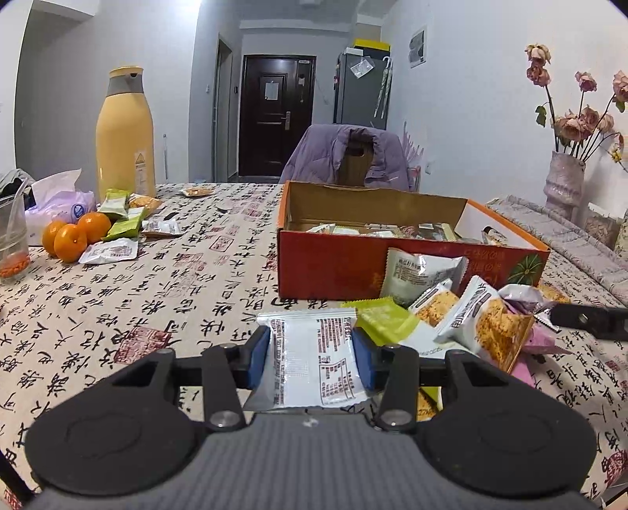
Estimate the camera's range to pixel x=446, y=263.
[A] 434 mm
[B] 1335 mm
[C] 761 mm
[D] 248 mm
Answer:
D
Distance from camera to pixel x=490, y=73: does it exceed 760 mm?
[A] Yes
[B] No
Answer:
A
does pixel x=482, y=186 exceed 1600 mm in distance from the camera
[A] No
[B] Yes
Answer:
A
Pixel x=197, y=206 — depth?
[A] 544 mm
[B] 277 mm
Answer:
A
